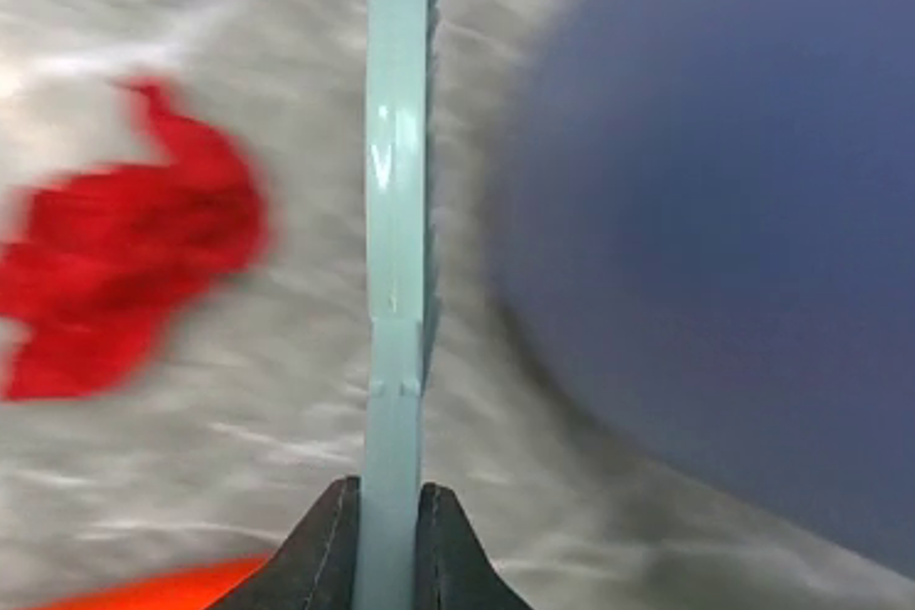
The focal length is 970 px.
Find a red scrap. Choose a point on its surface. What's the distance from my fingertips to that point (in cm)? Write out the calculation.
Where the fingertips would meet: pixel (389, 506), depth ≈ 14.9 cm
Red scrap: pixel (124, 242), depth ≈ 29.8 cm
Ahead = object depth − fingertip depth = 29.8 − 14.9 = 14.9 cm
Right of the fingertips ≈ -8.7 cm
Down from the fingertips ≈ -6.3 cm
Straight-line distance = √(ahead² + right² + down²) = √(14.9² + (-8.7)² + (-6.3)²) = 18.4 cm
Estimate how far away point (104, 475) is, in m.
0.333
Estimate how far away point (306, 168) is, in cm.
34.3
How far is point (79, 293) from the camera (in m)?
0.293
